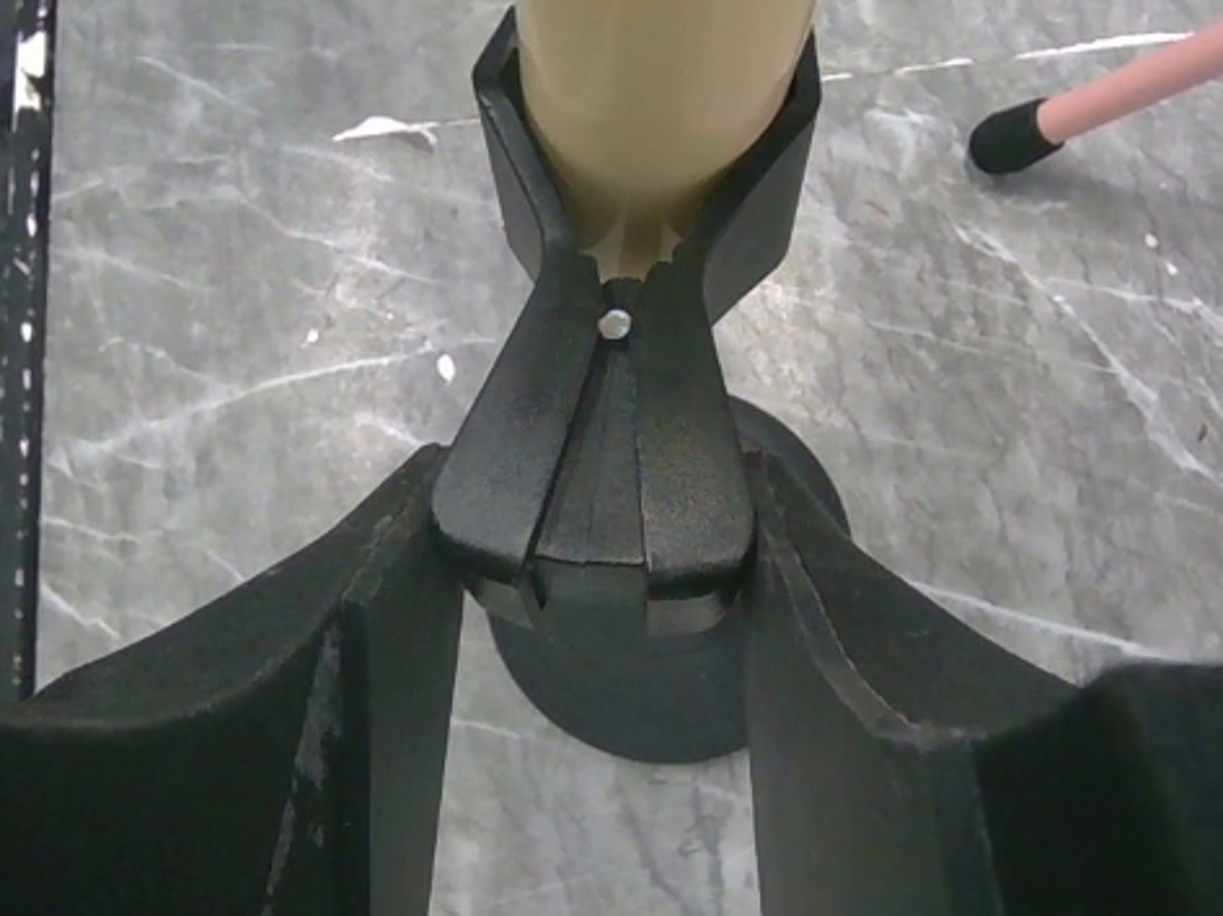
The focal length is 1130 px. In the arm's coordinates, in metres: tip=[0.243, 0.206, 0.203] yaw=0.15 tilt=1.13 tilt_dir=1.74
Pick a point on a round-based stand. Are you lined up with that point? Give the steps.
Round-based stand: pixel (637, 692)
Where the gripper would land, going straight down: (602, 480)
Offset right in the picture ≈ -0.008 m (as if seen from straight overhead; perspective puts the point's pixel right of the landing spot)
Offset up in the picture ≈ -0.036 m
Picture right, in the arm's axes = (cos(yaw), sin(yaw)) = (cos(0.15), sin(0.15)) = (0.989, 0.149)
Picture up, in the arm's axes = (-sin(yaw), cos(yaw)) = (-0.149, 0.989)
Move = offset right × picture right + offset up × picture up = -0.008 × (0.989, 0.149) + (-0.036) × (-0.149, 0.989) = (-0.003, -0.037) m
Target = tip + move = (0.243, 0.206) + (-0.003, -0.037) = (0.240, 0.169) m
Length of the move = √((-0.003)² + (-0.037)²) = 0.037 m
Lined up (within 0.02 m)? 0.037 ≥ 0.02, so no
